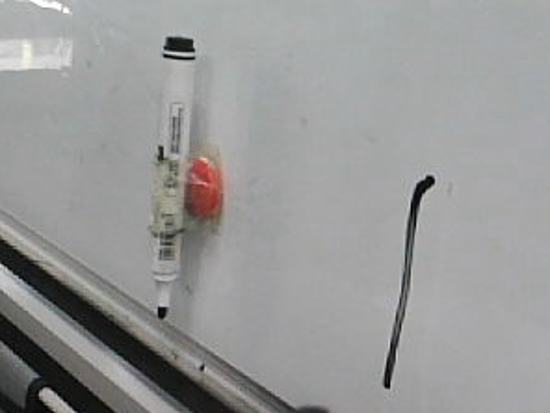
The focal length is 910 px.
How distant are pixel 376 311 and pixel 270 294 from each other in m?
0.066

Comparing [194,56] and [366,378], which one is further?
[194,56]

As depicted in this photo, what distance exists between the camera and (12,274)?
0.638 meters

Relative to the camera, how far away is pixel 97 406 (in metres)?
0.564

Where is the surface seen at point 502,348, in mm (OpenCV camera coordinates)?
(79, 49, 312)

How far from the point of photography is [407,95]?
1.091ft

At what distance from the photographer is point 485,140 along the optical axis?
12.12 inches

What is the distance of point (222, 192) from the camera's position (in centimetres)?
42.4

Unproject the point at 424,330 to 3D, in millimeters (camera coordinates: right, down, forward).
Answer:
(56, 46, 339)

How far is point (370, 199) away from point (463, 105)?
5.7 centimetres

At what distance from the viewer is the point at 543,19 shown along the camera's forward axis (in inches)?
11.31

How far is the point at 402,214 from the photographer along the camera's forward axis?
13.43 inches

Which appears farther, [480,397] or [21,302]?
[21,302]

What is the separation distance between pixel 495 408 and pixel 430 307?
0.043 metres

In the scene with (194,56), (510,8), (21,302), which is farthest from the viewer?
(21,302)

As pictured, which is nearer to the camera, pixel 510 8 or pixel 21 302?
pixel 510 8

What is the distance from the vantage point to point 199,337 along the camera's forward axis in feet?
1.494

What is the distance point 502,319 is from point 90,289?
11.43 inches

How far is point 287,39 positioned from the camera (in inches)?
14.97

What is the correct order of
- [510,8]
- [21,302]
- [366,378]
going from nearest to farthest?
[510,8] < [366,378] < [21,302]

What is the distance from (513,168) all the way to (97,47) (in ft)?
0.909

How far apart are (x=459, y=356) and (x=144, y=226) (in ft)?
0.697

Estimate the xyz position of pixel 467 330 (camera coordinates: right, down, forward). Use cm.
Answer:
(6.9, 4.4, 32.3)
